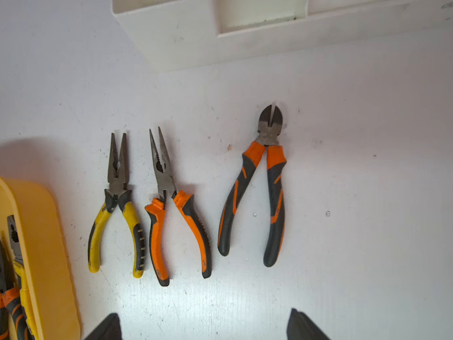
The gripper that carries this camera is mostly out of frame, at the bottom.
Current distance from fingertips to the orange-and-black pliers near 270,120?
20.3 centimeters
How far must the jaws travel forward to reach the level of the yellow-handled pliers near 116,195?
18.0 centimeters
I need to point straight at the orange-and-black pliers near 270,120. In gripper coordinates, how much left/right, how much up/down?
6.3 centimeters right, then 5.1 centimeters up
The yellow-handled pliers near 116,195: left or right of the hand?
left
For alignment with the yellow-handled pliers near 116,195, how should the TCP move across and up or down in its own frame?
11.6 centimeters left, then 3.0 centimeters down
